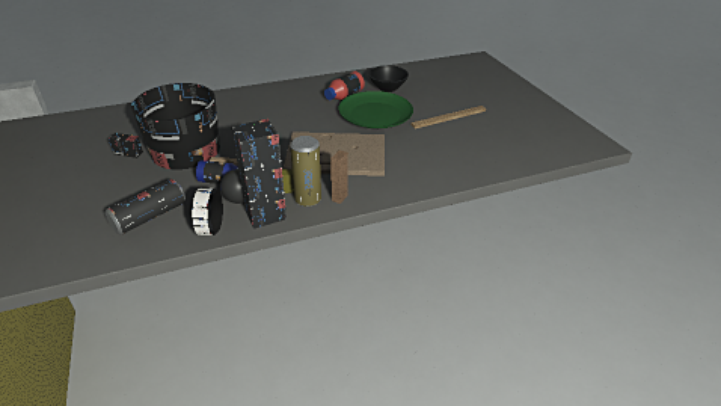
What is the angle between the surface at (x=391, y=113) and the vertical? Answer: About 88 degrees.
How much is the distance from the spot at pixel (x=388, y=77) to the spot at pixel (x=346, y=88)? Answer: About 16.7 cm.
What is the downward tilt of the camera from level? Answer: About 39 degrees.
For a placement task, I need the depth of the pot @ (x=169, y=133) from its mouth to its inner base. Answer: About 12.0 cm.
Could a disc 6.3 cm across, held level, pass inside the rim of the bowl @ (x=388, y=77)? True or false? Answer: True.
